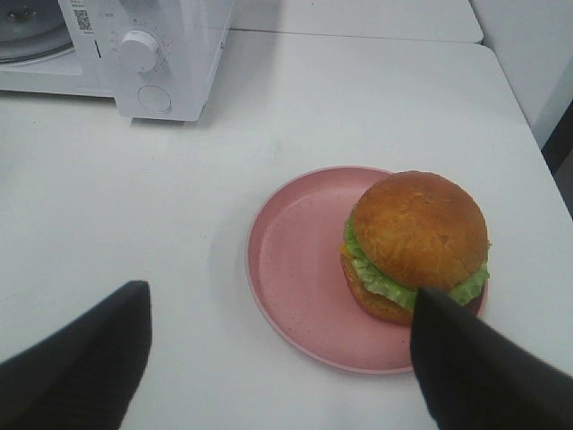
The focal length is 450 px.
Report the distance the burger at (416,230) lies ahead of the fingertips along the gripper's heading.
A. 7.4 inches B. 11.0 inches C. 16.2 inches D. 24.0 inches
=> A.
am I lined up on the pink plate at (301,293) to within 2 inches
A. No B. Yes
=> A.
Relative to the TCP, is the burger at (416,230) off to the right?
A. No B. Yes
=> B.
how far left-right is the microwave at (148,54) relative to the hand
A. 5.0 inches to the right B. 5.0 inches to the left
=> B.
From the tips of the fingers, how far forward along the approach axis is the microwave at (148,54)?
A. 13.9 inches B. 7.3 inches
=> A.
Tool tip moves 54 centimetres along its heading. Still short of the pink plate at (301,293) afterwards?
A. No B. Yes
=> A.
